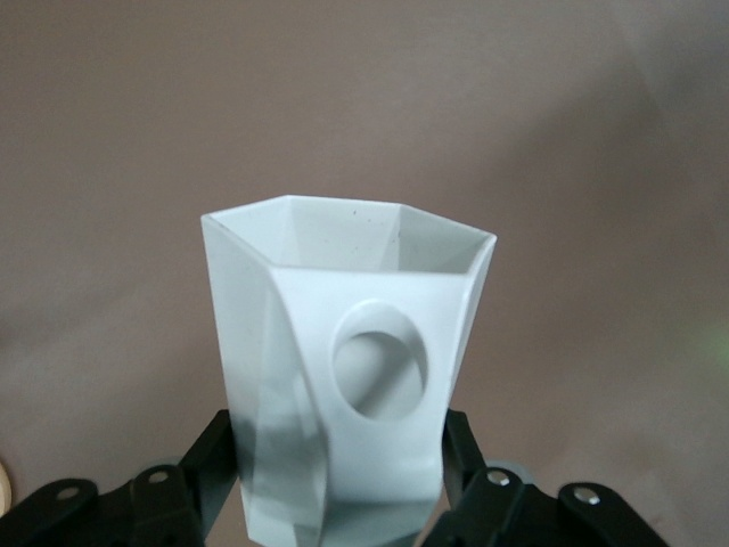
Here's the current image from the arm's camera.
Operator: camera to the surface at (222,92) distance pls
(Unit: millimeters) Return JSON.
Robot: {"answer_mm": 460}
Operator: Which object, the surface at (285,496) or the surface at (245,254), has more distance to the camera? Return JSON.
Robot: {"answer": "surface at (285,496)"}
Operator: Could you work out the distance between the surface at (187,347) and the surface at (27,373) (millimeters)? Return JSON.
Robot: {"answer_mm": 156}
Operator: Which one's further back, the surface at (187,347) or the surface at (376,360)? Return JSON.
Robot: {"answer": "surface at (187,347)"}
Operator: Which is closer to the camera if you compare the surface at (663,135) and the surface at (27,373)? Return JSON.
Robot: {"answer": "surface at (27,373)"}
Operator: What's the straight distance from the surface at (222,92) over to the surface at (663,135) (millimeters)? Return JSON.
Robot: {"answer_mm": 553}
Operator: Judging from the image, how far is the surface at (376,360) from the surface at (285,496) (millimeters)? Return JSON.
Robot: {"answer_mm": 61}
